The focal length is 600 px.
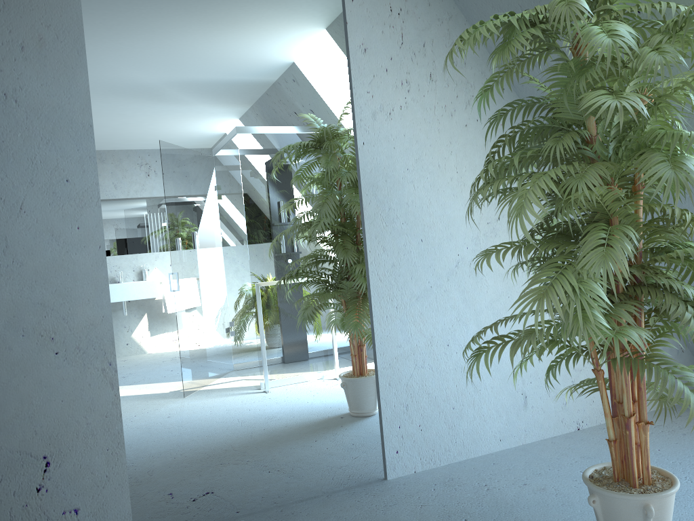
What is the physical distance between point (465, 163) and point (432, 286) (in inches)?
24.7

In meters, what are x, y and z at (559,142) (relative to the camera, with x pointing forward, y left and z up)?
(1.78, -0.63, 0.35)

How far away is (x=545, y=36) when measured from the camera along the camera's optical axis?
1948 millimetres

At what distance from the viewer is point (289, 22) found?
8.59 ft

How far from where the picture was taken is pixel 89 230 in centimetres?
228

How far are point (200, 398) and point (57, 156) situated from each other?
109 cm

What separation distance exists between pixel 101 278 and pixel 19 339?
0.35m

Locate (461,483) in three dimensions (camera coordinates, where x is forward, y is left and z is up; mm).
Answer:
(2643, -505, -979)

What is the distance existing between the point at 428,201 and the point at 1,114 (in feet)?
5.89

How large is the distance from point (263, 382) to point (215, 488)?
1.52ft

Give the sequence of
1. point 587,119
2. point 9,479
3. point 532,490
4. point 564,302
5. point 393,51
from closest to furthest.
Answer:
point 564,302 < point 587,119 < point 9,479 < point 532,490 < point 393,51

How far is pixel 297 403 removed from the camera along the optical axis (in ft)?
8.55

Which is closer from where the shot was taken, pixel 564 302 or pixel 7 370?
pixel 564 302

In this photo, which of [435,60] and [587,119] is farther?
[435,60]

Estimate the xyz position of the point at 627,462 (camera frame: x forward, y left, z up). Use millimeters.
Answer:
(1886, -882, -633)

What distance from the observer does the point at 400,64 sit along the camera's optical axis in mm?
2812

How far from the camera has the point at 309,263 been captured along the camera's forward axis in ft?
8.66

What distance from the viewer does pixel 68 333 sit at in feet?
7.38

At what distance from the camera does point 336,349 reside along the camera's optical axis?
2683 millimetres

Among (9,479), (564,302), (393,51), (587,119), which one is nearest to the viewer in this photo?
(564,302)

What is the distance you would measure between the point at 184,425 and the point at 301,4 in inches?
73.1

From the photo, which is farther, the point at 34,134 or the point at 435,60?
the point at 435,60

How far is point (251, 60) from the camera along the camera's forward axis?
2552 mm
